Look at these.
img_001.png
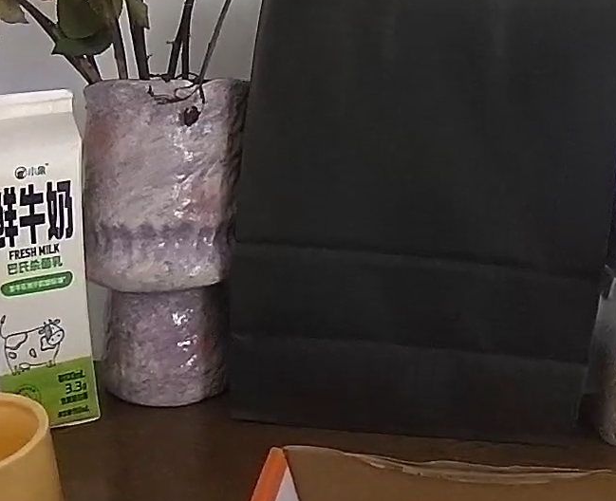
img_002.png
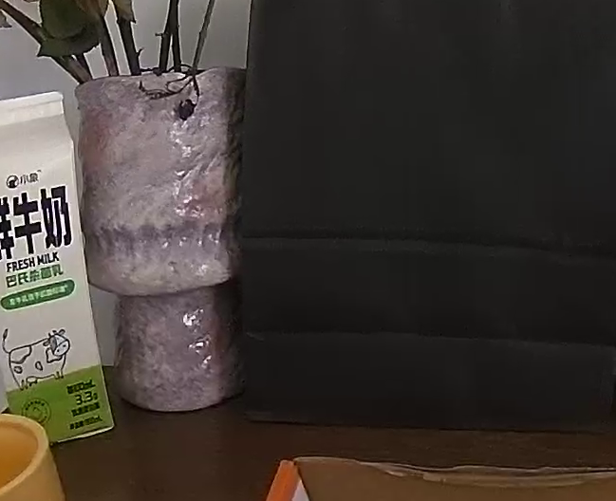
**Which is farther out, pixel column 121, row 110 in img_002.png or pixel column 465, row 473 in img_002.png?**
pixel column 121, row 110 in img_002.png

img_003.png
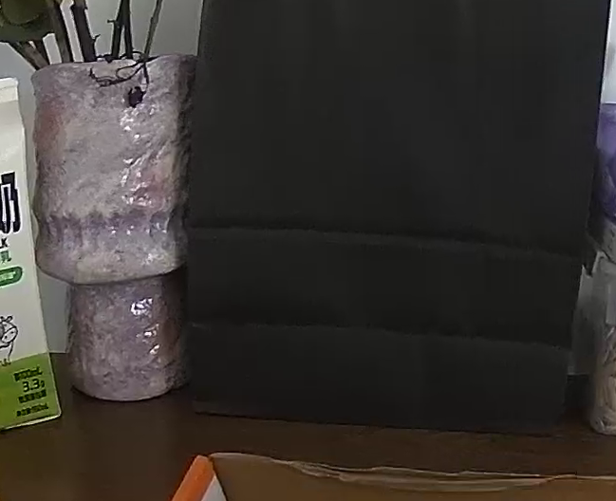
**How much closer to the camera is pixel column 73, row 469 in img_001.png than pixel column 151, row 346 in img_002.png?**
71 mm

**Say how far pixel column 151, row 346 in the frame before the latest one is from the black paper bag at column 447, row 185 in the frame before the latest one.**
around 235 mm

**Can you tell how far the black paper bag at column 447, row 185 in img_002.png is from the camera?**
around 441 mm

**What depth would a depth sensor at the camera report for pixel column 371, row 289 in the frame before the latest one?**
around 462 mm

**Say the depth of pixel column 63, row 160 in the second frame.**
around 442 mm

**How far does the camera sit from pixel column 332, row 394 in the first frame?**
around 497 mm

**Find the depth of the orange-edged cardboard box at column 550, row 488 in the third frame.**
around 267 mm

